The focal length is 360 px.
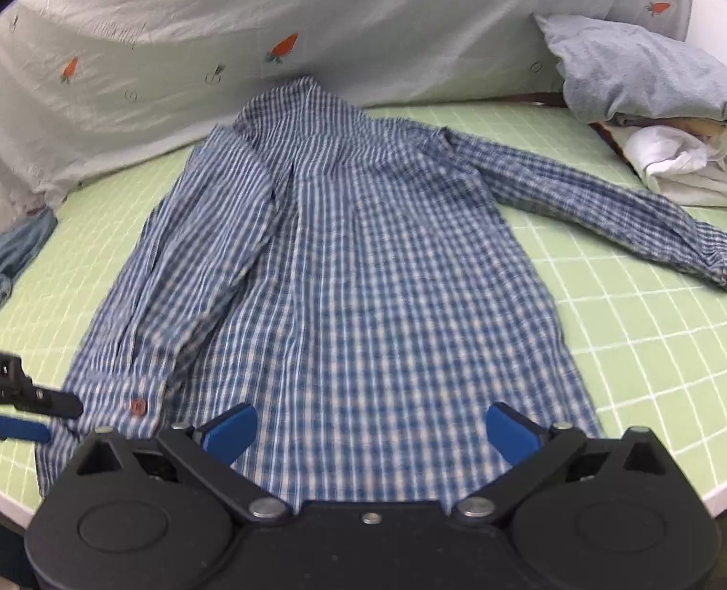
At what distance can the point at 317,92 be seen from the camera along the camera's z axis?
19.39 inches

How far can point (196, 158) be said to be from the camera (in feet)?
1.470

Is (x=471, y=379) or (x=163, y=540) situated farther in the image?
(x=471, y=379)

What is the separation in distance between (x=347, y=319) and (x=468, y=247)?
123mm

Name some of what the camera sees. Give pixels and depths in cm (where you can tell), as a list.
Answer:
- blue checked shirt [367, 272]: 28.1 cm
- grey garment [639, 72]
- green mat [643, 320]: 22.1 cm
- light grey sheet [175, 58]: 45.7 cm

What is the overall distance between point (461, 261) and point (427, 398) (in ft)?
0.404

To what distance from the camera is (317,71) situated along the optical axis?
518mm

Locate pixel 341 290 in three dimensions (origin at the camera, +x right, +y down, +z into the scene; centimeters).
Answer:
(-1.7, -0.4, 26.9)

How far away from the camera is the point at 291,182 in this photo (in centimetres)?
39.6

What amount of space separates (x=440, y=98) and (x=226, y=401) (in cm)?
57.9

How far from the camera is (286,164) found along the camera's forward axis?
0.415m

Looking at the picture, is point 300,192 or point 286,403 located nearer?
point 286,403

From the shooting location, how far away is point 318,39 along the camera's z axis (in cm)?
46.4

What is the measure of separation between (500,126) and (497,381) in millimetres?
440

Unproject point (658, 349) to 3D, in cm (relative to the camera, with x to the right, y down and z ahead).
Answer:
(22.6, 3.8, 20.2)

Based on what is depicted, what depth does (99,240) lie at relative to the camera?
0.431 m

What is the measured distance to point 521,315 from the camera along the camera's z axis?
9.02 inches

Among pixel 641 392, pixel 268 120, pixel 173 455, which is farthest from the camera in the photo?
pixel 268 120
